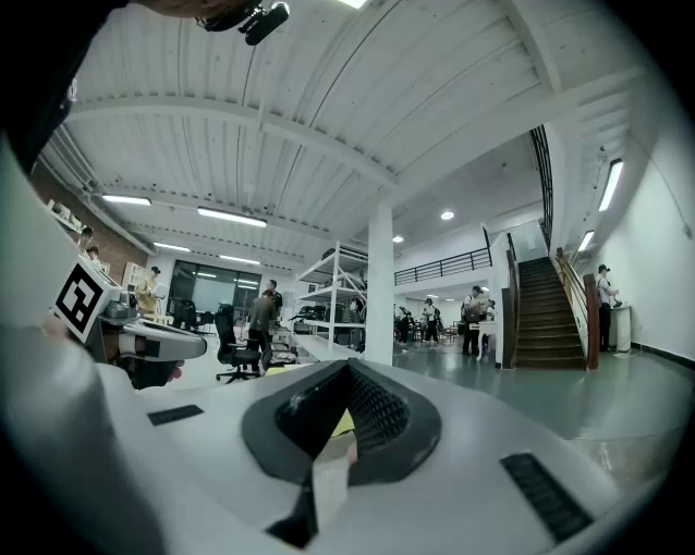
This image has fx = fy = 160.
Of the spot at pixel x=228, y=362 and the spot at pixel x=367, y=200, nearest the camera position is the spot at pixel x=228, y=362.
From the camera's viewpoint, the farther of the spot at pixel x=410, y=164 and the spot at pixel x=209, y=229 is the spot at pixel x=209, y=229.
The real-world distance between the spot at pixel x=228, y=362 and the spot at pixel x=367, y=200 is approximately 3.0 metres.
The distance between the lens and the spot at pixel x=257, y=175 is 2.0 metres.
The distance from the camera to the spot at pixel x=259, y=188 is 2.2 metres.
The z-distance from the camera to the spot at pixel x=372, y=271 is 2.0 metres.
